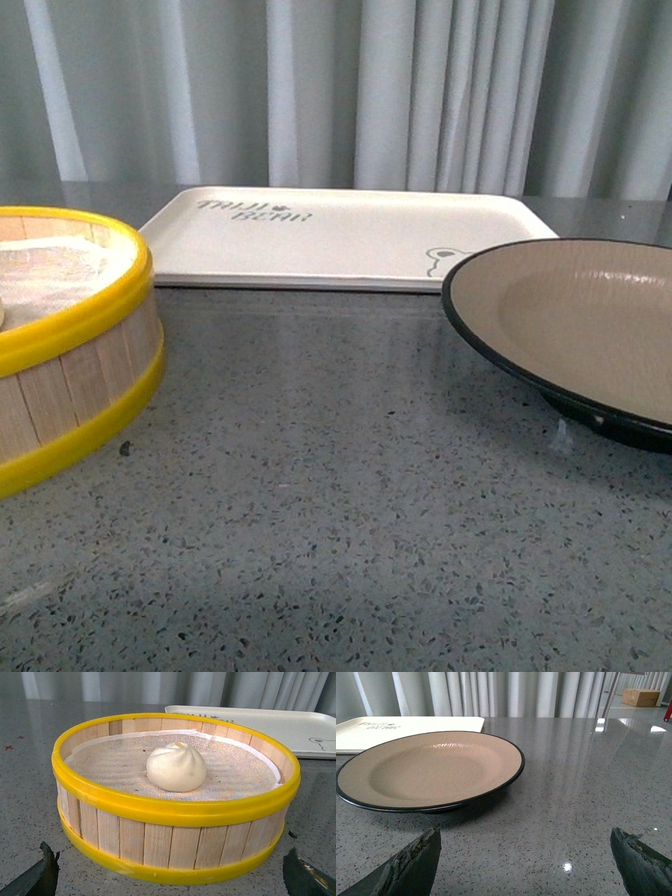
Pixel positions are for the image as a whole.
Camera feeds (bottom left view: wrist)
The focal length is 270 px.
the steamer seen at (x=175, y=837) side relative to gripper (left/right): Right.
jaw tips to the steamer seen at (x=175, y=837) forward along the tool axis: 6.0 cm.
